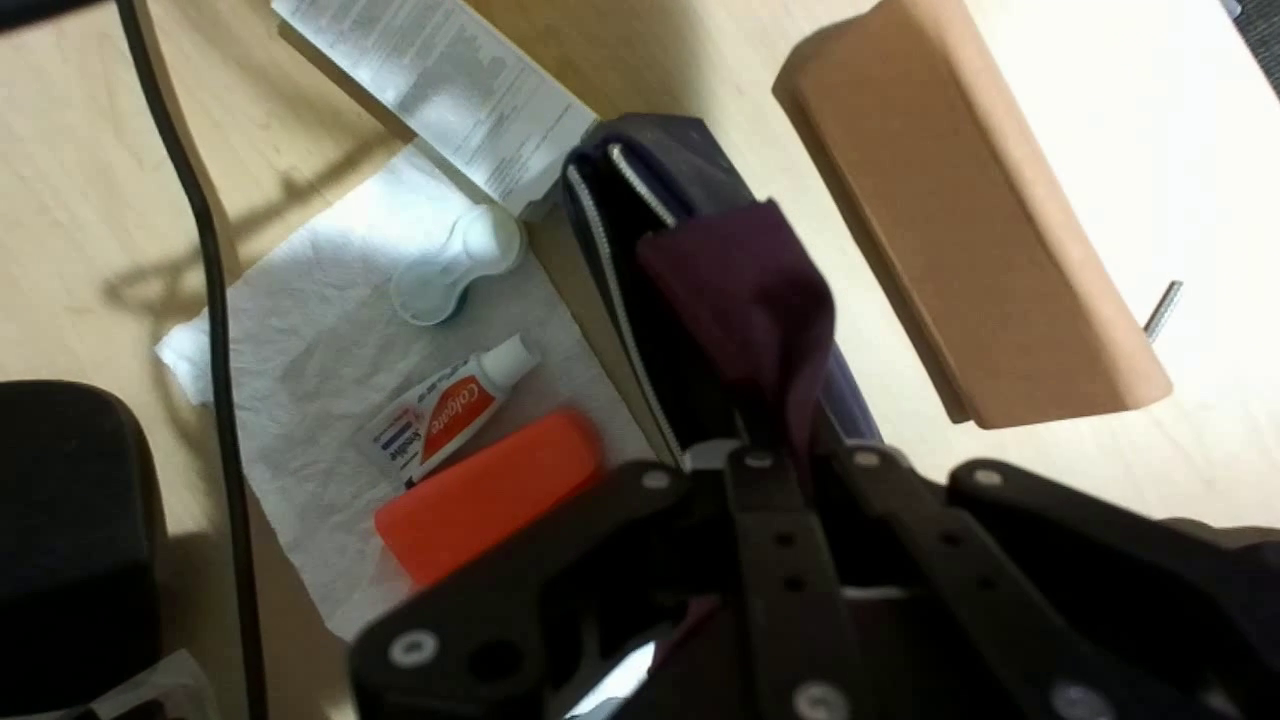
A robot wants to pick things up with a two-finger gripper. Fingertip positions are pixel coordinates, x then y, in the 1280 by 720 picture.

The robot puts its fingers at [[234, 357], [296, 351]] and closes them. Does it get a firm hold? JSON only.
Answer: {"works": true}

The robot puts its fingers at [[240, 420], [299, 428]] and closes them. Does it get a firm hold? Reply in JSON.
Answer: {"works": true}

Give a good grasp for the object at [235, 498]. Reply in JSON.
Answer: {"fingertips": [[210, 407], [319, 451]]}

